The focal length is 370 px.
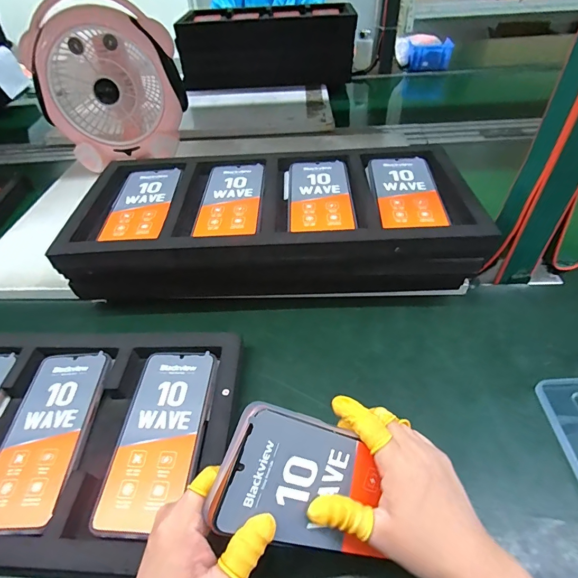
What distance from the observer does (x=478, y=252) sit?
40.2 cm

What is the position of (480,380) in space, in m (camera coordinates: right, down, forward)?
(0.204, 0.097, 0.399)

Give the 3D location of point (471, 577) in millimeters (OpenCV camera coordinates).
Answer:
(109, 172, 223)

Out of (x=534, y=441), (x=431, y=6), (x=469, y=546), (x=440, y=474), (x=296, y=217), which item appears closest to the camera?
(x=469, y=546)

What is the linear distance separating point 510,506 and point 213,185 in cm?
47.7

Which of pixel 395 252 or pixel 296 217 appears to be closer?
pixel 395 252

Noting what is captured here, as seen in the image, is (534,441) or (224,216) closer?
(534,441)

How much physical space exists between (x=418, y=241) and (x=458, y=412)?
177mm

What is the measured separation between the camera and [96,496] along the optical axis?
0.327 metres

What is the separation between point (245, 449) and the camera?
0.755ft

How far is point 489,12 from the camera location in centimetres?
181.9

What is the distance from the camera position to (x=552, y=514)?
0.312m

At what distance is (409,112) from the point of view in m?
1.357

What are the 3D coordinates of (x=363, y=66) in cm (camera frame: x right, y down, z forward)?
(23.4, -70.1, 117.9)

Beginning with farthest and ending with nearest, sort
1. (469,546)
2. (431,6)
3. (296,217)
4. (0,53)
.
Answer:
(431,6) > (0,53) > (296,217) > (469,546)

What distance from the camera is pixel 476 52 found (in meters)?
1.985

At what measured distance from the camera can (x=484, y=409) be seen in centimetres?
37.3

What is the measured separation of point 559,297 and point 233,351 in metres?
0.409

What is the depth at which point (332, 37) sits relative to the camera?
1.026 meters

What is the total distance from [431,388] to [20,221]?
2.320ft

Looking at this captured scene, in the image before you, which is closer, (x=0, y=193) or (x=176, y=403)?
(x=176, y=403)

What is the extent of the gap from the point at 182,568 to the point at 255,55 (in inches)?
47.47

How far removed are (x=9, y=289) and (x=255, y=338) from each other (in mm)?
357
